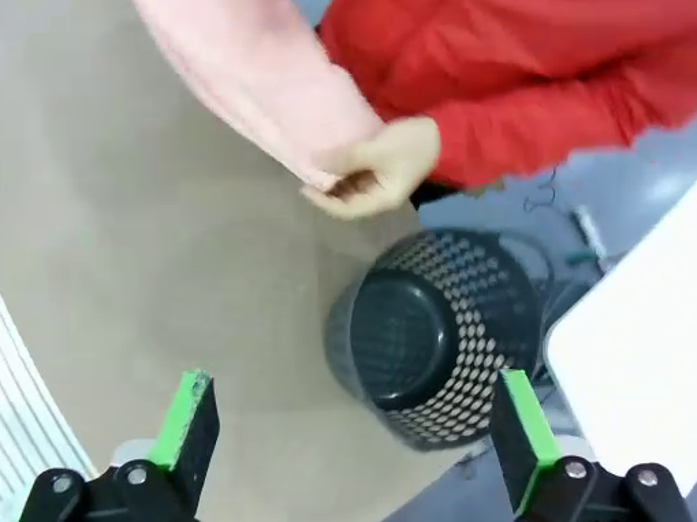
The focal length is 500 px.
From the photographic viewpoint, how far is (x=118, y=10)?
667mm

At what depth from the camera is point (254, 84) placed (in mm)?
479

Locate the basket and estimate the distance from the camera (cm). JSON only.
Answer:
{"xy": [435, 331], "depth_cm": 73.9}

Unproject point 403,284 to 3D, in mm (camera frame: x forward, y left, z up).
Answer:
(729, -82, -35)

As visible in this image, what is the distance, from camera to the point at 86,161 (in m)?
0.626

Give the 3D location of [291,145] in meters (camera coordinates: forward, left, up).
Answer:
(0.461, 0.054, 0.110)

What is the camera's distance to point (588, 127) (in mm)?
501

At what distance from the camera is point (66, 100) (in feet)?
2.054

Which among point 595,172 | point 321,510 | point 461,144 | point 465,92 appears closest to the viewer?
point 461,144

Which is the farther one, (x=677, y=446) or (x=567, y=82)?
(x=677, y=446)

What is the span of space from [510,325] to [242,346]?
357mm

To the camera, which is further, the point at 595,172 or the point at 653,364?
the point at 595,172

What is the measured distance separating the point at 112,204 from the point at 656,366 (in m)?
1.066

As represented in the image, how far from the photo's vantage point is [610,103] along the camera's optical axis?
0.493m

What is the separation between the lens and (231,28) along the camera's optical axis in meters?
0.492

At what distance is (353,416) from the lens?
686 mm

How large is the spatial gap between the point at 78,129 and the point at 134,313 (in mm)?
284

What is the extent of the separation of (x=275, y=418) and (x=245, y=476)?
9.3cm

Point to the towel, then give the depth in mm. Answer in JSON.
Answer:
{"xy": [243, 51], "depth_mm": 489}
